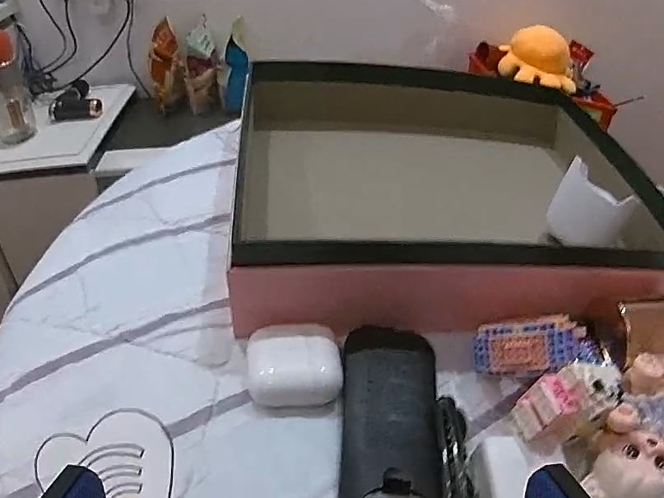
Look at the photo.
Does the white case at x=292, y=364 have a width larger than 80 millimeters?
no
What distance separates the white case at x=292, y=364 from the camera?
0.22 meters
